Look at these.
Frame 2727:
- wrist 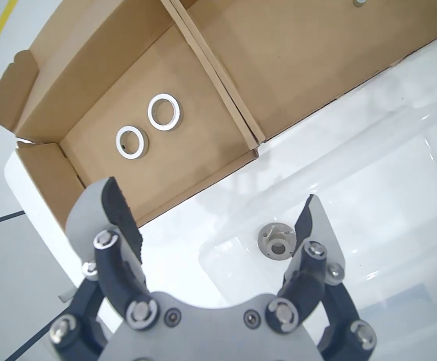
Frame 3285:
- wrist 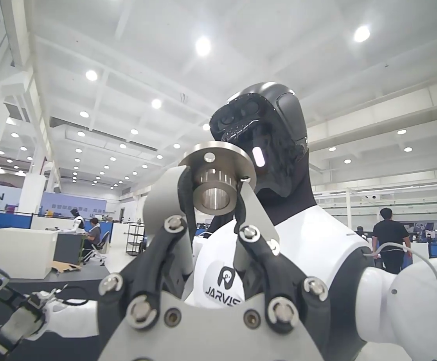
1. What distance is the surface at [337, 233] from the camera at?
0.277 m
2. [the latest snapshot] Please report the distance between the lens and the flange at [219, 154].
0.123 m
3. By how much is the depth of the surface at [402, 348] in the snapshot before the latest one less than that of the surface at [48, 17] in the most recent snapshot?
2.859 m
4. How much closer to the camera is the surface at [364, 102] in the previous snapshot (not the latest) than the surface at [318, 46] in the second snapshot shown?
3.127 m
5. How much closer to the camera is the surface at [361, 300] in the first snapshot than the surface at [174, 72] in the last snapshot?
3.932 m
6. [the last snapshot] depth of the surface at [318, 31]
3.192 m
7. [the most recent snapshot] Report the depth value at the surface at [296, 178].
0.355 m
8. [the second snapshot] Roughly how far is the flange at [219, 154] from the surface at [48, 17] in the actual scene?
5.319 m
